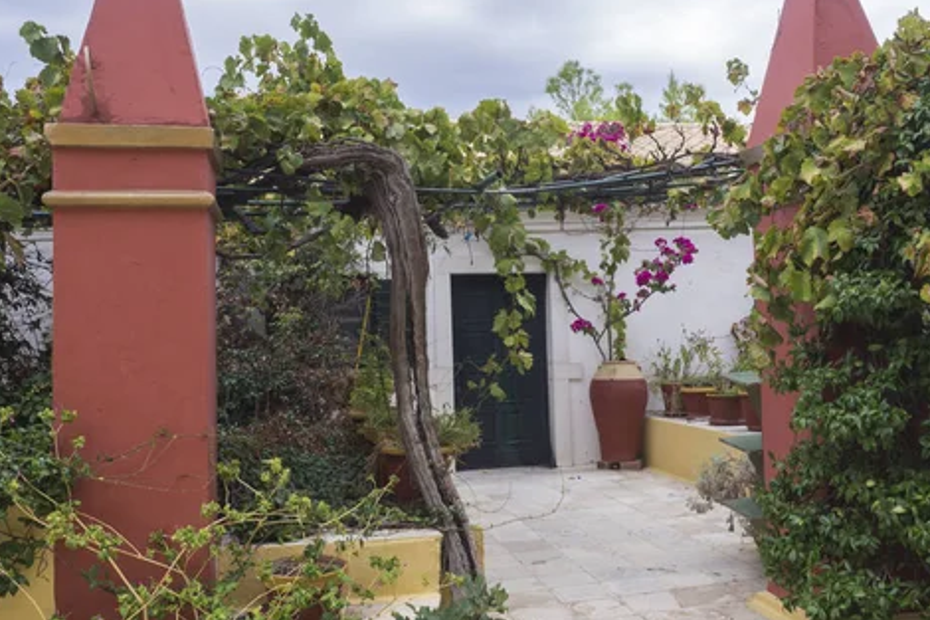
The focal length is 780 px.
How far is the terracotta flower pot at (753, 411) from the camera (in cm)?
667.8
